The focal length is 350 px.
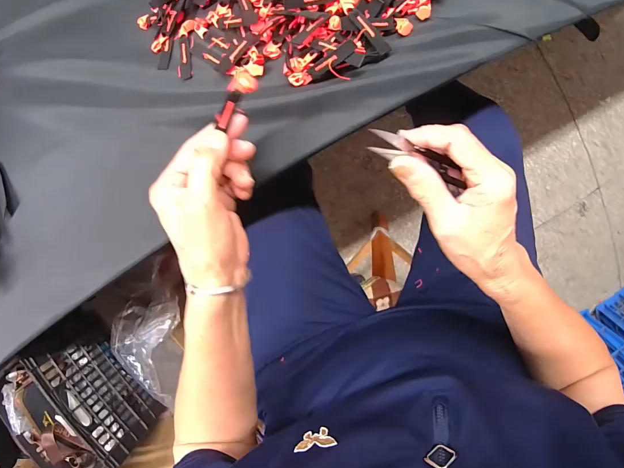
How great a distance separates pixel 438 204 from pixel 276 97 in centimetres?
16.5

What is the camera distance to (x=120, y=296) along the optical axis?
831 millimetres

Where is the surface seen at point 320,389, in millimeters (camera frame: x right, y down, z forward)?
(10, 166, 351)

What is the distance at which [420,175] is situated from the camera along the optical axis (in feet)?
0.72

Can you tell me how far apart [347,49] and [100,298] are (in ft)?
2.89

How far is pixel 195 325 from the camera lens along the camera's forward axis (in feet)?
0.86

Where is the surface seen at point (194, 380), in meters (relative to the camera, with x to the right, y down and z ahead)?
(-0.102, 0.130, 0.280)

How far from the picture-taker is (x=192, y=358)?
0.28m

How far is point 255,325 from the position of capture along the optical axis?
1.342 ft

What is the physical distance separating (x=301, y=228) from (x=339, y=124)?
157 mm

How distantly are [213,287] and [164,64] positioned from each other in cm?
22.8

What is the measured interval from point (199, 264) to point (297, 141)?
13.5 cm

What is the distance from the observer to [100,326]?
0.77 m

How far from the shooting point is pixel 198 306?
0.25 m

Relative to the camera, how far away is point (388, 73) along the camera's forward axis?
276mm

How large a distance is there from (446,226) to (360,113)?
0.12 meters

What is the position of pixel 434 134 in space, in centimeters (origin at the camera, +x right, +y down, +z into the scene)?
(8.3, -6.7, 22.1)

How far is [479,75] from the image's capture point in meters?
0.91
